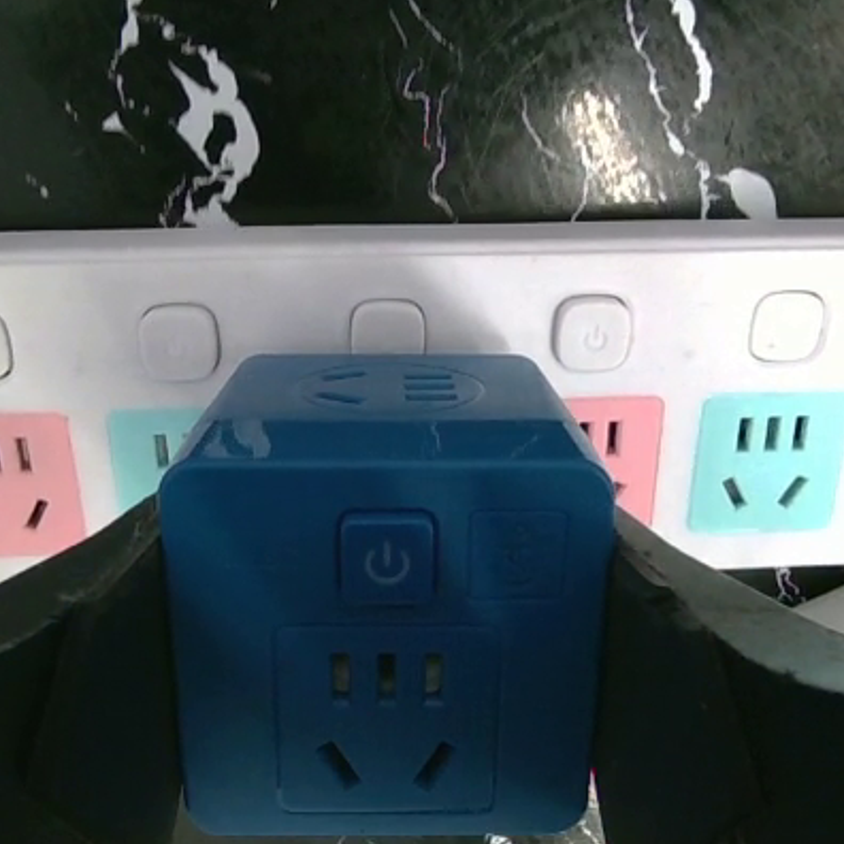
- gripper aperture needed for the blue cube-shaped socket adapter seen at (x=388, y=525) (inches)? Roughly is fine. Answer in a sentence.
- Edge to edge, the blue cube-shaped socket adapter seen at (x=388, y=525) spans 2 inches.
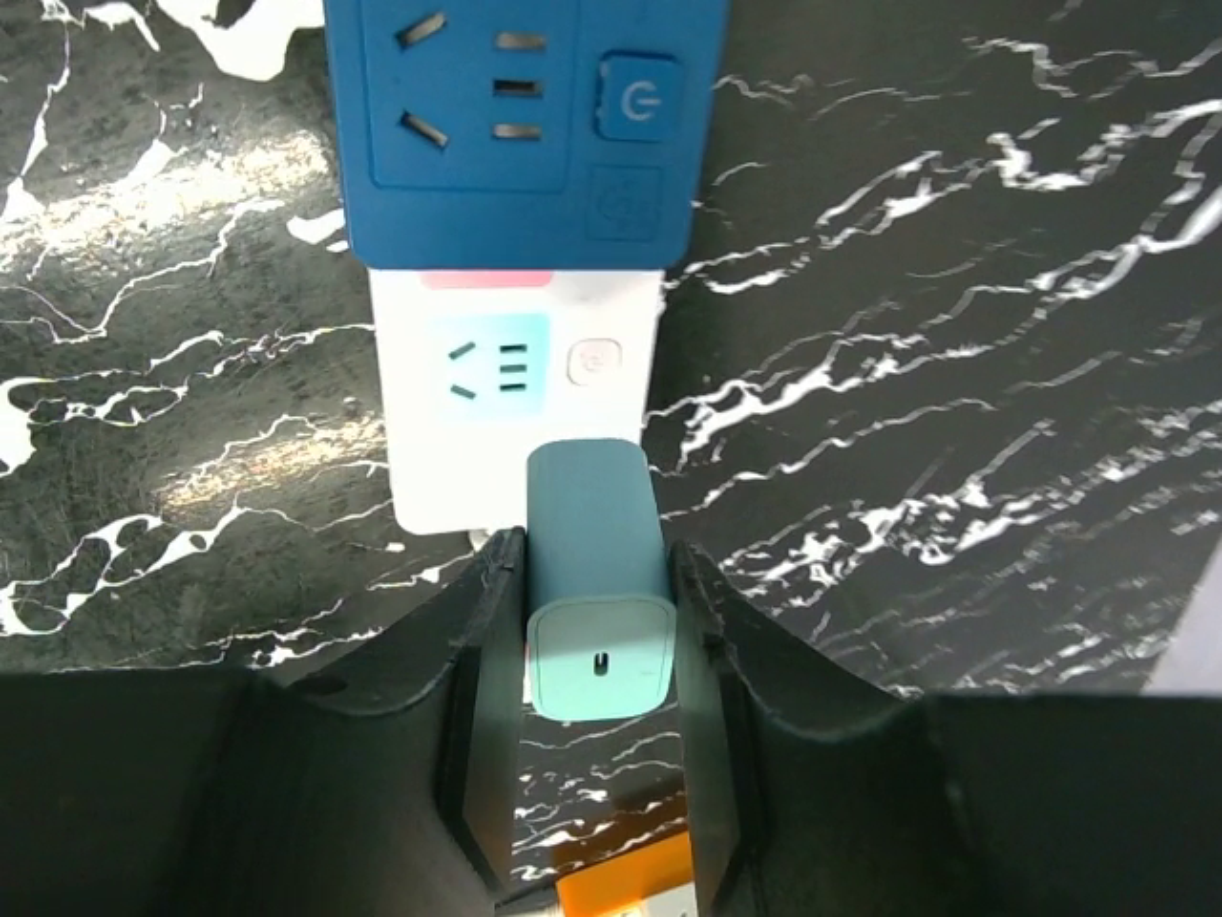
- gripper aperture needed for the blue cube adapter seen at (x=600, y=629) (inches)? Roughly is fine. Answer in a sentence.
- Edge to edge, the blue cube adapter seen at (x=600, y=629) spans 1 inch.
